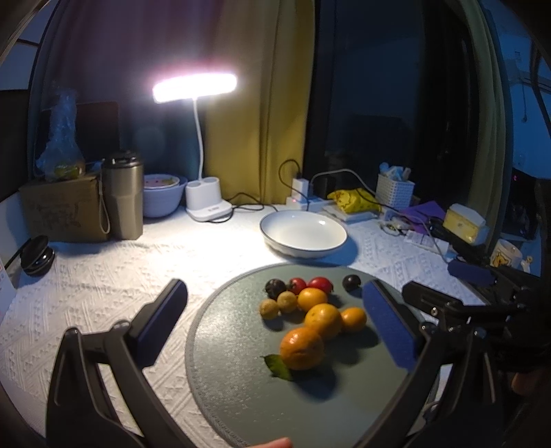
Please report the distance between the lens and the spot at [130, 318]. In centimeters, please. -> 19.7
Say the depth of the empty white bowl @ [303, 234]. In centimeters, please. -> 44.3
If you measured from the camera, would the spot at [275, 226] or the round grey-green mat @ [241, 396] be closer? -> round grey-green mat @ [241, 396]
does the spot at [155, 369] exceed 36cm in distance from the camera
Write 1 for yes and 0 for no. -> 0
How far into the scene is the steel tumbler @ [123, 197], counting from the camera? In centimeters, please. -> 30.6
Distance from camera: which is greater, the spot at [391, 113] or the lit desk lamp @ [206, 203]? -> spot at [391, 113]
